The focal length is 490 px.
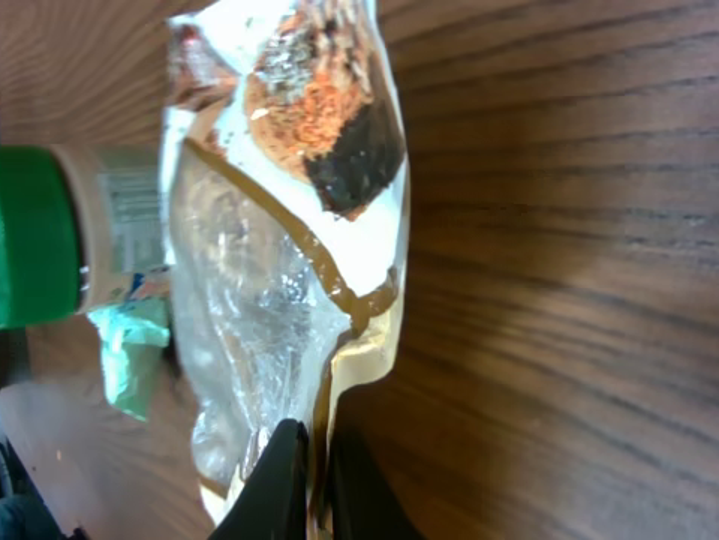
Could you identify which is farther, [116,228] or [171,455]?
[171,455]

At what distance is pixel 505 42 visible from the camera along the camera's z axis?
0.118m

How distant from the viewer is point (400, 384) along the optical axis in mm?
157

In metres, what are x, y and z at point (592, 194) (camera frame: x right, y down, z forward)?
(0.052, -0.017, 0.111)

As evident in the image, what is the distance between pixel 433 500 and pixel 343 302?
90mm

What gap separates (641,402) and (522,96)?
0.075 m

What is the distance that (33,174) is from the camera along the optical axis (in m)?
0.155

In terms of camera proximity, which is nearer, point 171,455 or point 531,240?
point 531,240

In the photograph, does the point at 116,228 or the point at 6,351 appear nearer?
the point at 116,228

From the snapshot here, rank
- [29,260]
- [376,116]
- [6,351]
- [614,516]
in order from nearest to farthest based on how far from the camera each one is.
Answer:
[376,116]
[614,516]
[29,260]
[6,351]

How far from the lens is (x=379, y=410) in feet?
0.542

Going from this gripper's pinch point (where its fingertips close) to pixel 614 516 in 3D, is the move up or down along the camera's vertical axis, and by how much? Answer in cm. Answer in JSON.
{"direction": "down", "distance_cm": 2.5}

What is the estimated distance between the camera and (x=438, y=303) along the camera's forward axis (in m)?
0.143

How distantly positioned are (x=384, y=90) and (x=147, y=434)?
290mm

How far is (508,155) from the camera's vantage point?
0.402 feet

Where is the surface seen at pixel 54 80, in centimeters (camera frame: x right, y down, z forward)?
(-21.4, -13.3, 32.6)

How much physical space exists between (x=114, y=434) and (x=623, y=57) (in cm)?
38.4

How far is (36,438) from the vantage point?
0.536m

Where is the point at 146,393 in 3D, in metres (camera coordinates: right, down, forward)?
(-0.112, 0.065, 0.248)

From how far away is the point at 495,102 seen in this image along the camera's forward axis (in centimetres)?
12.3

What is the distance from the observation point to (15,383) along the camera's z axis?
1.868 ft

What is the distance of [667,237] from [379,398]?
0.319 ft

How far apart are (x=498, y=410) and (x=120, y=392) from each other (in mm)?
187

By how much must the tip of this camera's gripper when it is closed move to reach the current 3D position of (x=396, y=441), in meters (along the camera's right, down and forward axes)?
(0.018, 0.023, 0.068)

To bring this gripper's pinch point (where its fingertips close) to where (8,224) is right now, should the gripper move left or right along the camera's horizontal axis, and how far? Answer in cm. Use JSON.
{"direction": "left", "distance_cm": 10.4}

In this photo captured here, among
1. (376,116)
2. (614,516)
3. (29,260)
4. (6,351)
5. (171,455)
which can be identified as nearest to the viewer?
(376,116)

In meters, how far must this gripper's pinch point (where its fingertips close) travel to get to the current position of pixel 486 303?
0.060
